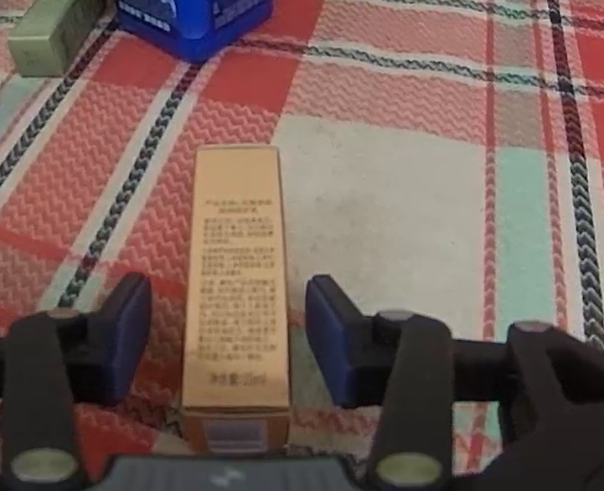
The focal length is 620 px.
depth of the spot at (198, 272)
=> 0.135 metres.
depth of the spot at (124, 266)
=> 0.186 metres.
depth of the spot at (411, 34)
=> 0.260 metres.
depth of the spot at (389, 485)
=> 0.062 metres.
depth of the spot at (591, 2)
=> 0.273 metres.
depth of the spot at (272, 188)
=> 0.149 metres.
